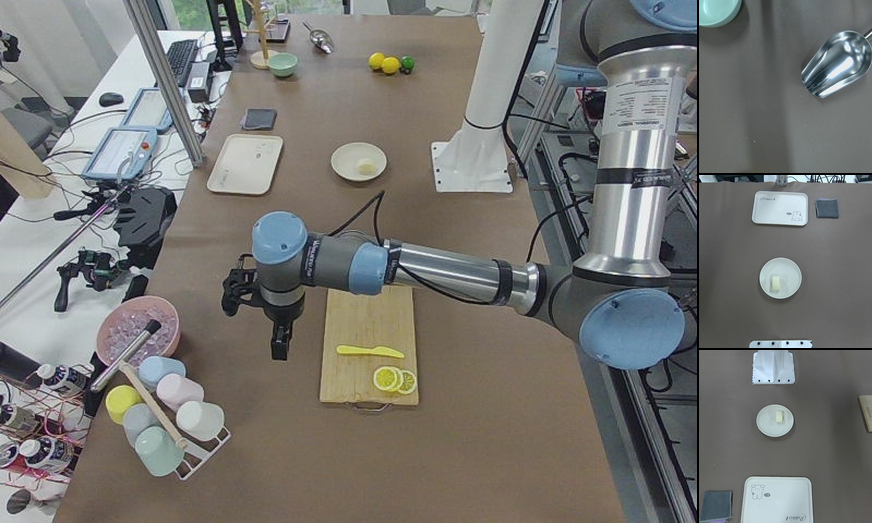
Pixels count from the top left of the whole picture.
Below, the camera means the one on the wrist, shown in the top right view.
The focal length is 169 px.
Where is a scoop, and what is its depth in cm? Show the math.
Location: (839, 66)
Edge pixels: (842, 31), (871, 60)
Apparent span = sqrt((871 - 842)^2 + (60 - 31)^2) = 41 px
Physical span ≈ 8.0 cm
Distance = focal length * physical span / apparent span = 169 * 8.0 / 41 = 33.0 cm
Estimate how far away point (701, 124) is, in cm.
37.7
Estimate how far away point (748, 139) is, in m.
0.373
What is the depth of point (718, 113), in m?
0.376
